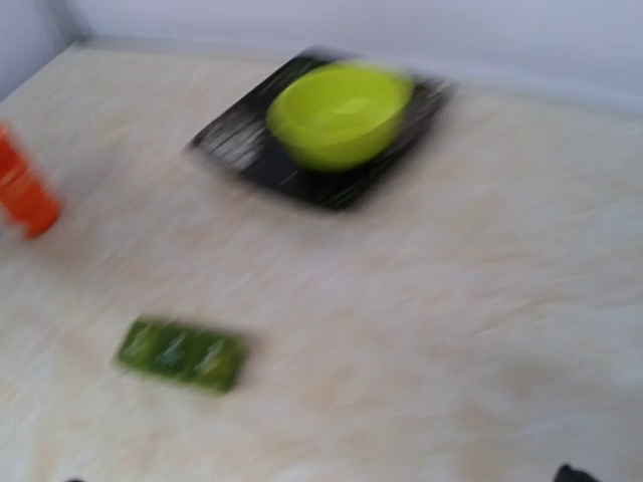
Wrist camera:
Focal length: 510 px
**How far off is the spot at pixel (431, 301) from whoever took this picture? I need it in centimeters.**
approx. 35.4 centimetres

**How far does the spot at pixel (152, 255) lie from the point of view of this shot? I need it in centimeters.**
approx. 43.5 centimetres

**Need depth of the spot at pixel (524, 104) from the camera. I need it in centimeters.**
approx. 47.2 centimetres

